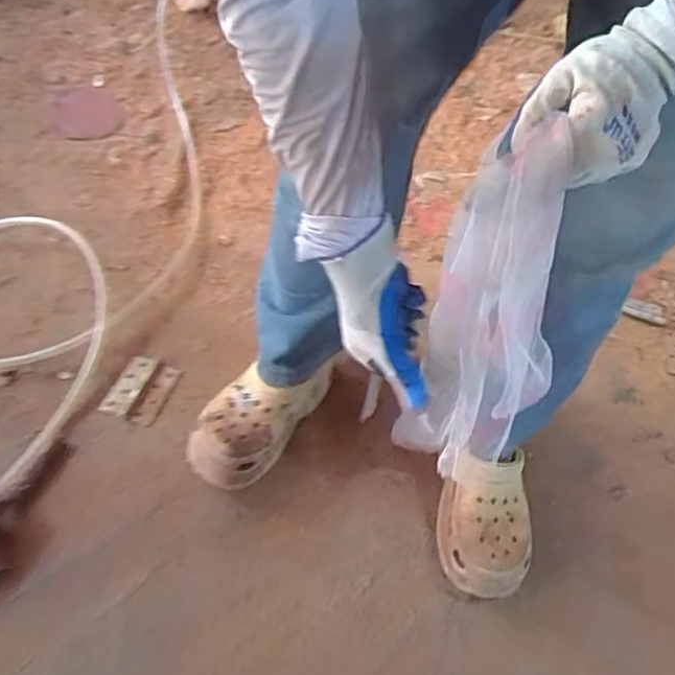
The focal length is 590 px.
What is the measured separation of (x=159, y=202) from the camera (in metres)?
1.088

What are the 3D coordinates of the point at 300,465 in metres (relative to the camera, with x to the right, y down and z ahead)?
(-0.053, 0.181, 0.838)

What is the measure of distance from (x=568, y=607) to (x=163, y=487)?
550mm

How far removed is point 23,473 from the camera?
76.9 centimetres

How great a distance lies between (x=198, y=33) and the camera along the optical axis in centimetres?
140.9

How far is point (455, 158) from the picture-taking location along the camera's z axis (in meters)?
1.244

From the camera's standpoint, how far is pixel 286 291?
726mm

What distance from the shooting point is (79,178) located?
1.100 metres

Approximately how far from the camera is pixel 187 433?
854 millimetres

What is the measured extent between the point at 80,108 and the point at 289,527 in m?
0.973

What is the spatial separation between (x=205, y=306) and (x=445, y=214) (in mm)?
516

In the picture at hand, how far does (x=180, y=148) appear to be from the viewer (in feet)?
3.840

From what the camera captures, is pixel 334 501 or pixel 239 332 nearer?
pixel 334 501

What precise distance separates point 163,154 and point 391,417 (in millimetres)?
713

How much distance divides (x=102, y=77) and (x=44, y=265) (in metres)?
0.534

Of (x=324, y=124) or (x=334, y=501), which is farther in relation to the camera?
(x=334, y=501)

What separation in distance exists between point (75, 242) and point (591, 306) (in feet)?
2.807

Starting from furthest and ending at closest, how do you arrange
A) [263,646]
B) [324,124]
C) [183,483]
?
[183,483]
[263,646]
[324,124]

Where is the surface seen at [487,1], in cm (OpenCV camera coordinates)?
(12.1, -27.1, 46.5)

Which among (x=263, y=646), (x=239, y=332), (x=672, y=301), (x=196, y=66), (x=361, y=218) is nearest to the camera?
(x=361, y=218)

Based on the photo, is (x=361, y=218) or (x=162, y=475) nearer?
(x=361, y=218)

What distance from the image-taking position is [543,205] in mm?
382

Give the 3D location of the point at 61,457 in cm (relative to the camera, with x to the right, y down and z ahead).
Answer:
(-37.6, 16.2, 79.6)
